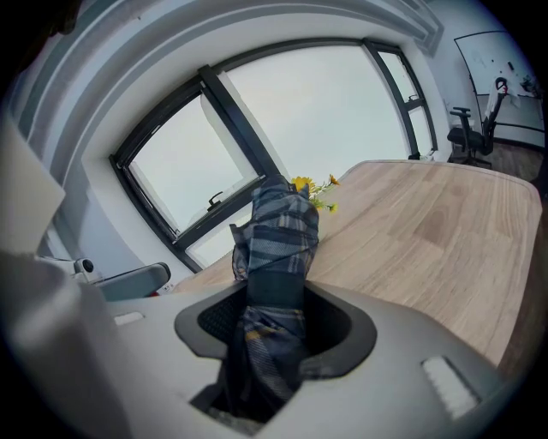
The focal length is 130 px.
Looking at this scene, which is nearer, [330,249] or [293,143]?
[330,249]

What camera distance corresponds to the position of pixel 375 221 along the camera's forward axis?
285 millimetres

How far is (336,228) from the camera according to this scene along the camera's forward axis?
355 millimetres

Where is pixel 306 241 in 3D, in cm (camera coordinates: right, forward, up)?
(2.2, 9.2, -1.8)

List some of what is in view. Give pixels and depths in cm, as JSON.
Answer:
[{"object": "black strap", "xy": [276, 287], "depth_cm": 7.7}, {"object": "folded plaid fabric umbrella", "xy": [279, 231], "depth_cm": 8.7}]

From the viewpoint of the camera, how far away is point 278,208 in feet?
0.312

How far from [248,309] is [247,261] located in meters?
0.035

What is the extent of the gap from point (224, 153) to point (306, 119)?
63.5cm

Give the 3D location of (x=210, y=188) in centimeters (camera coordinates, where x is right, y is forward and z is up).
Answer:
(-46.5, 84.1, 20.5)

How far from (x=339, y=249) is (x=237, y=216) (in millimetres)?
734

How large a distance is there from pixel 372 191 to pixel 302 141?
66.6 cm

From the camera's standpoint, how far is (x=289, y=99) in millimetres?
725

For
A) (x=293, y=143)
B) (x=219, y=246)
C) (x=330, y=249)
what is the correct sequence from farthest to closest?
(x=219, y=246) → (x=293, y=143) → (x=330, y=249)

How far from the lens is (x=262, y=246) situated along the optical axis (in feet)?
0.281

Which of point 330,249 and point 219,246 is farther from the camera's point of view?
point 219,246

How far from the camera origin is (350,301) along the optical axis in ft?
0.197

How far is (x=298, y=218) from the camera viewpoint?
0.094m

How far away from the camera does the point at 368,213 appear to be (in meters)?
0.320
